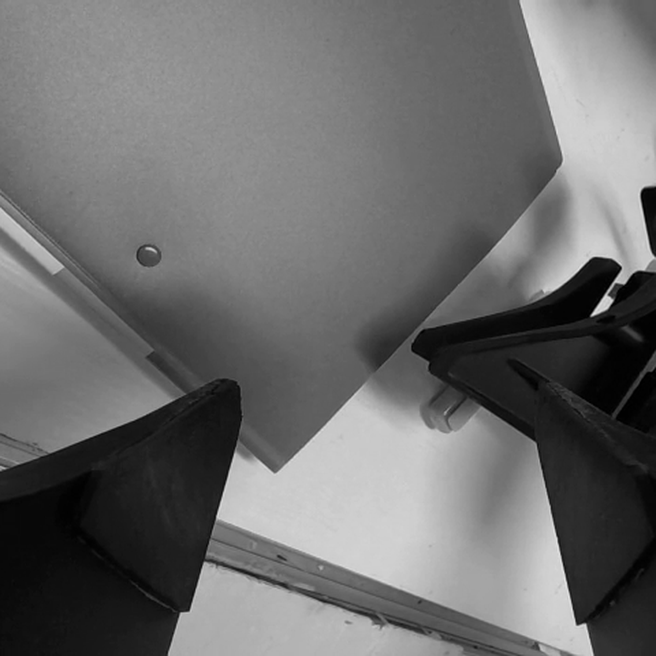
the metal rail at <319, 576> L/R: Left.
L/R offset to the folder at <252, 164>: 2.1 in to the left.
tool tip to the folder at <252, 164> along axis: 3.8 in.
